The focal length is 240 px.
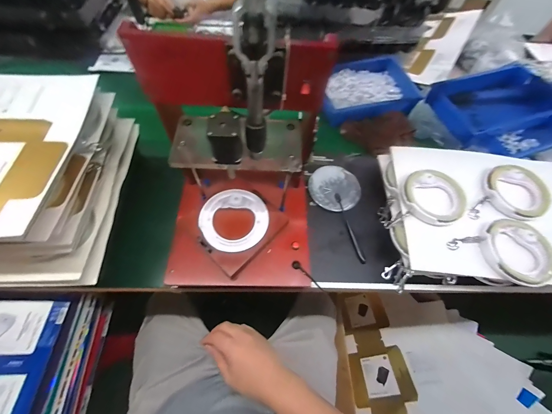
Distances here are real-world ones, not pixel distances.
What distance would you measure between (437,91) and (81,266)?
0.954 m

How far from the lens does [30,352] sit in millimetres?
437

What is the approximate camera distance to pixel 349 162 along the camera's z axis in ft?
2.179

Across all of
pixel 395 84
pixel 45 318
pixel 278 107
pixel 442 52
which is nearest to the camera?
pixel 278 107

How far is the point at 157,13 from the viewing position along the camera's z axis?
2.842 feet

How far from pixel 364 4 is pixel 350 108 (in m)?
0.279

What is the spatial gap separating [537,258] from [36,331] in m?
0.966

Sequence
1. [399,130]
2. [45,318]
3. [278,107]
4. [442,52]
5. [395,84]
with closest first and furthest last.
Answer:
[278,107] < [45,318] < [399,130] < [395,84] < [442,52]

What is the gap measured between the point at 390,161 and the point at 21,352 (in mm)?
848

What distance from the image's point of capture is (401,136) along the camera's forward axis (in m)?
0.682

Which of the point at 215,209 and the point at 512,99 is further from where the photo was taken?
the point at 512,99

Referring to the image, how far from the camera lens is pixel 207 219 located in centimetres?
48.1

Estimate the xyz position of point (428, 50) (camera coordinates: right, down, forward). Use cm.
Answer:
(59.7, -61.1, 94.0)

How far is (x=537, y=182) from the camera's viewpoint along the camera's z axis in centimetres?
52.8

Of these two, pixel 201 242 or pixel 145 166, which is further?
pixel 145 166

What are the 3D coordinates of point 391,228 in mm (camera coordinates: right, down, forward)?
(246, 45, 513)

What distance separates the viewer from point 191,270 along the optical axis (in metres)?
0.460

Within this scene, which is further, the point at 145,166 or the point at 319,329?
the point at 319,329

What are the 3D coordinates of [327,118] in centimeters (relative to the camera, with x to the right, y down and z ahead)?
(15.5, -26.7, 73.0)

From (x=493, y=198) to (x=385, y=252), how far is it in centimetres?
25.4

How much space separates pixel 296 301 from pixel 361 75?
0.768 m

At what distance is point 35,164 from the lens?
36.1 centimetres

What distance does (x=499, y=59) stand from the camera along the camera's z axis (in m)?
0.837
